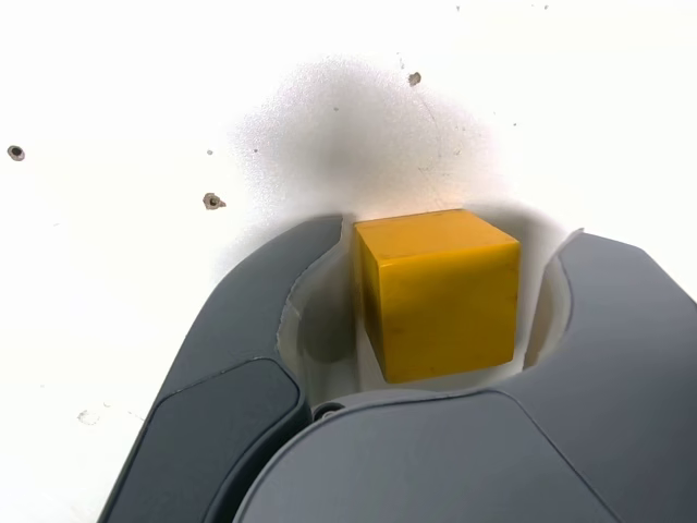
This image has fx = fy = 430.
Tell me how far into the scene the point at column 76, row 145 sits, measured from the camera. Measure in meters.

0.124

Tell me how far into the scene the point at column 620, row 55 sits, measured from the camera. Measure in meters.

0.135

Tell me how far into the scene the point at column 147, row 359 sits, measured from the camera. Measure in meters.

0.150

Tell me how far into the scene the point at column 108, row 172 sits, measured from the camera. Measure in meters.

0.127

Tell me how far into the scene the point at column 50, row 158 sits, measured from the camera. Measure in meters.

0.124

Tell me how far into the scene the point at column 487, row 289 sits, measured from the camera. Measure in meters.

0.111

